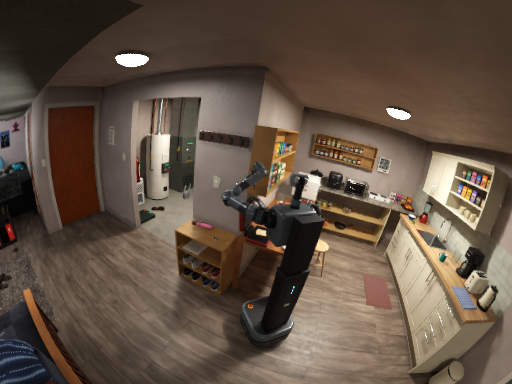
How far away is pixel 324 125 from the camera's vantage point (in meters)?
3.671

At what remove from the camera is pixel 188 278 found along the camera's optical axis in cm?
211.1

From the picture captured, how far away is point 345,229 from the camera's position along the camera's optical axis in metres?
3.683

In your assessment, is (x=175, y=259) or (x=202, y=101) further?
(x=175, y=259)

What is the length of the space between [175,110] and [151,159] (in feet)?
4.498

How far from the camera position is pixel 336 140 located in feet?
11.997

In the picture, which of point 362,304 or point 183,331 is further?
point 362,304

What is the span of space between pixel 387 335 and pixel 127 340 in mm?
2746

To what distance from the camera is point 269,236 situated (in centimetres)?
126.1

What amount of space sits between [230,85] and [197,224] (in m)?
1.461

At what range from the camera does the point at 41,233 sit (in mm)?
1854

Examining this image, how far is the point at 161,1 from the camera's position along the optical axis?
0.483 metres

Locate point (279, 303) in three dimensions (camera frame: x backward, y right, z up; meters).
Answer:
(-1.261, 0.171, -0.811)

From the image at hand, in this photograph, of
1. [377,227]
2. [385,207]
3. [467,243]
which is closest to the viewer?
[467,243]

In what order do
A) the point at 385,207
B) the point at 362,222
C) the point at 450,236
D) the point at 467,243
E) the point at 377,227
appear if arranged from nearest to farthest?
the point at 467,243 < the point at 450,236 < the point at 385,207 < the point at 377,227 < the point at 362,222

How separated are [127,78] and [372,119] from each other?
13.309ft

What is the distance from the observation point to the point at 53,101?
5.164 feet

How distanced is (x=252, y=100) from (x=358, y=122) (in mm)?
2804

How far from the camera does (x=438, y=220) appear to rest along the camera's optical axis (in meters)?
2.199

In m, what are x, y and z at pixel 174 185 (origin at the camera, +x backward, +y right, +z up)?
(-4.607, -2.035, 0.162)

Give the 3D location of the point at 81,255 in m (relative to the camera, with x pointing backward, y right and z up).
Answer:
(-1.889, -2.469, -0.898)

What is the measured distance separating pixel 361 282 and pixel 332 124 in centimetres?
296.4

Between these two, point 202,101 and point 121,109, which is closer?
point 202,101
